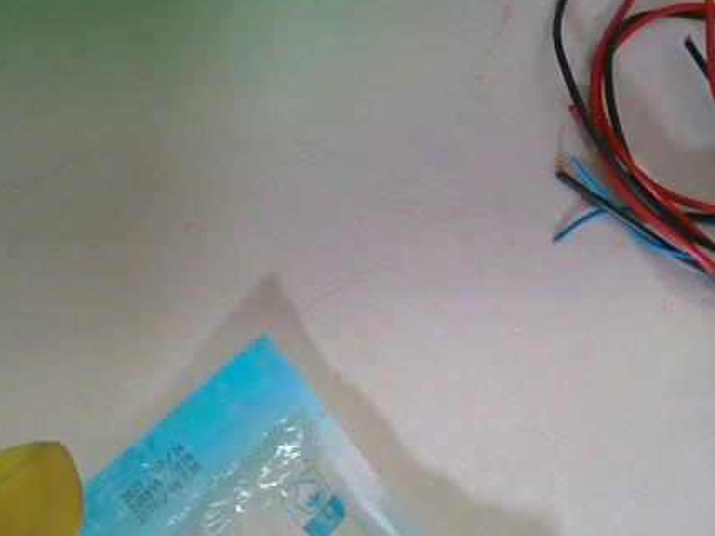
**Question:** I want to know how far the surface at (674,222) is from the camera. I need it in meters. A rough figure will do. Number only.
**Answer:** 0.23

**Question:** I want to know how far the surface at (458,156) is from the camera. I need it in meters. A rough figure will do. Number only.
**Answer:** 0.23

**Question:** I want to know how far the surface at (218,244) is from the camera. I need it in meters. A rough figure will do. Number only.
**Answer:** 0.21

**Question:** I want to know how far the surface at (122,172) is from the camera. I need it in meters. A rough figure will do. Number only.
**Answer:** 0.21

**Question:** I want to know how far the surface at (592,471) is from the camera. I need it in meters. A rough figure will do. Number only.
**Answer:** 0.22

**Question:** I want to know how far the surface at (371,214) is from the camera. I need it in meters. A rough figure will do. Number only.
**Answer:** 0.22

